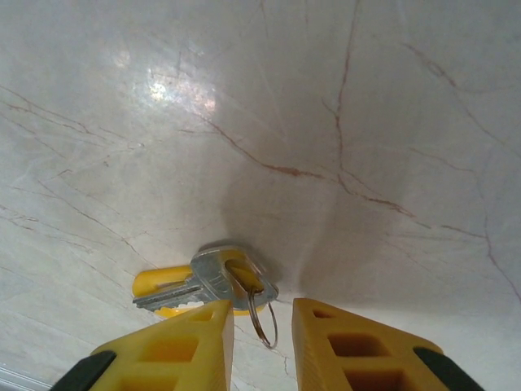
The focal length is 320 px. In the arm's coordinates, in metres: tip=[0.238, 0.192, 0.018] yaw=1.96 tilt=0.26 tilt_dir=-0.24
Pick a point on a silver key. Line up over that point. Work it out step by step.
Silver key: pixel (208, 283)
Spot straight below the gripper: (262, 311)
Error right in the image ≈ -0.016 m
Error up in the image ≈ 0.006 m
Image right, in the arm's axes = (cos(yaw), sin(yaw)) = (cos(1.96), sin(1.96)) = (-0.379, 0.925)
Image up, in the arm's axes = (-sin(yaw), cos(yaw)) = (-0.925, -0.379)
Move = error right × image right + error up × image up = -0.016 × (-0.379, 0.925) + 0.006 × (-0.925, -0.379) = (0.001, -0.017) m
Target = tip + move = (0.238, 0.192) + (0.001, -0.017) = (0.239, 0.175) m
Length of the move = √(0.001² + (-0.017)²) = 0.017 m
Lined up already (within 0.02 m)? 0.017 < 0.02, so yes
